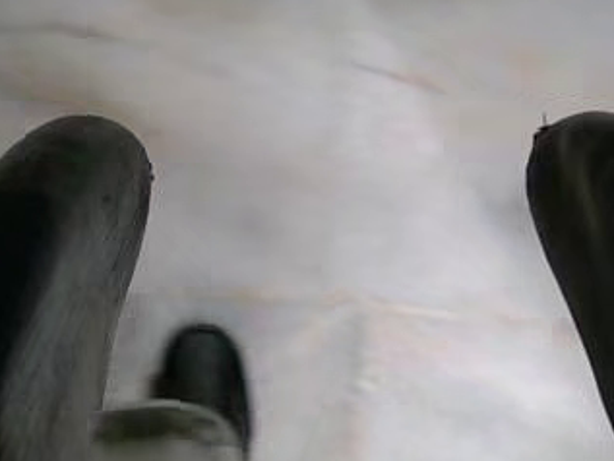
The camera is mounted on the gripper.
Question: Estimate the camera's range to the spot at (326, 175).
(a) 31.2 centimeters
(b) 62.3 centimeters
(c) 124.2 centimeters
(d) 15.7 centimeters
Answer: b

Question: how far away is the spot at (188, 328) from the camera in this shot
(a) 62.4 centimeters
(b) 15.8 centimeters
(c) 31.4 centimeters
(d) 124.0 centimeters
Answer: a

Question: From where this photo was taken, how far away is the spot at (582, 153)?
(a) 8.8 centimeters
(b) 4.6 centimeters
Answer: a

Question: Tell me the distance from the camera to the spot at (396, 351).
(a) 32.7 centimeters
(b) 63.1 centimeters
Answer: b

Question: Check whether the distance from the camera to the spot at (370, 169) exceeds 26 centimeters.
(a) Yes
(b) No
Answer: a

